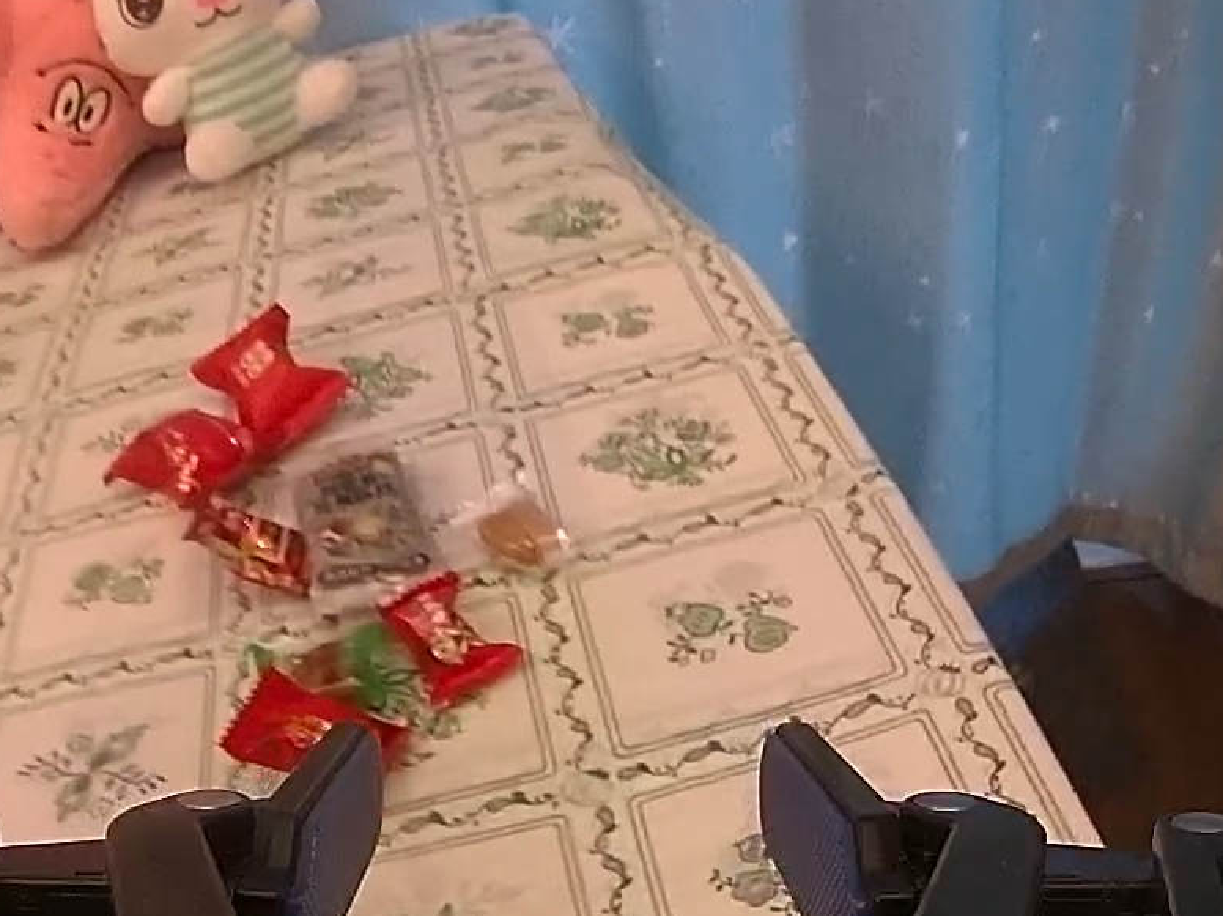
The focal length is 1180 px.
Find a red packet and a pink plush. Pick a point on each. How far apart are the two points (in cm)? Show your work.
Red packet: pixel (427, 617), depth ≈ 34.7 cm
Pink plush: pixel (68, 120), depth ≈ 65.0 cm
Gap in the image plane ≈ 36.6 cm
Depth gap = 65.0 - 34.7 = 30.3 cm
Total distance = √(gap in the image plane² + depth gap²) = √(36.6² + 30.3²) = 47.5 cm
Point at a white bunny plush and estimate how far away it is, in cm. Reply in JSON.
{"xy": [199, 13], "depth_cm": 61.7}
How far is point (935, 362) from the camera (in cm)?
102.6
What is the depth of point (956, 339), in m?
1.010
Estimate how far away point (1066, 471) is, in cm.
120.4
